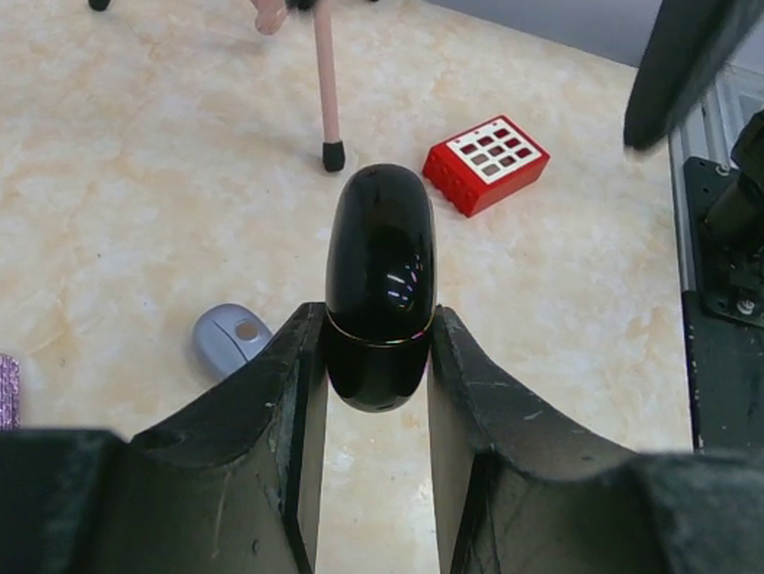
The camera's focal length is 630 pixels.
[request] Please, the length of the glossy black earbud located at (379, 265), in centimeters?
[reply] My estimate is 5.3 centimeters.
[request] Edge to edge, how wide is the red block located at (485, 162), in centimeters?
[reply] 7.0 centimeters
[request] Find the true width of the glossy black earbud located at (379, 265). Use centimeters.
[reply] 2.1 centimeters, roughly.
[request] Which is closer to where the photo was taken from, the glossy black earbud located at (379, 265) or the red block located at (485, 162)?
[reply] The glossy black earbud.
